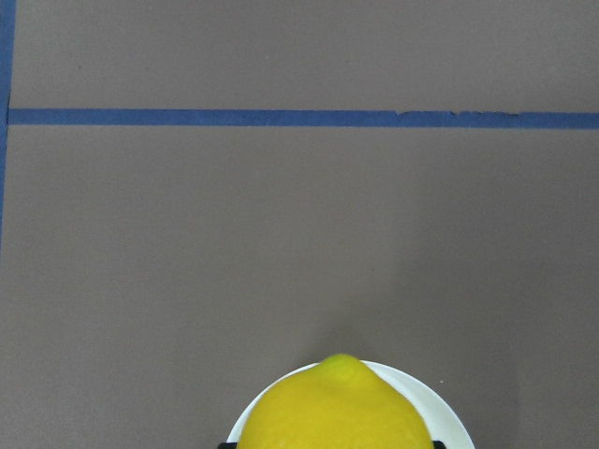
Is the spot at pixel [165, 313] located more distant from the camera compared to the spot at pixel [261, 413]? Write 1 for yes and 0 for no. 1
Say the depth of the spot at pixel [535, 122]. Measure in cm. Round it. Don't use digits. Twenty-five centimetres
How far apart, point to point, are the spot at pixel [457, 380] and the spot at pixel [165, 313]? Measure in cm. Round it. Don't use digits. Seventeen centimetres
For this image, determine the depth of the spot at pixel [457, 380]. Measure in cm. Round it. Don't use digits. Twenty-four centimetres
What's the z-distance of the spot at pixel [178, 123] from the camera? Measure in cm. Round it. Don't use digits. Twenty-six centimetres
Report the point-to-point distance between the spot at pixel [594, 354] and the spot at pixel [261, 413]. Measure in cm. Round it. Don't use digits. Nineteen centimetres
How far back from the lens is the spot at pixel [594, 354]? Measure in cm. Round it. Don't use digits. Twenty-four centimetres
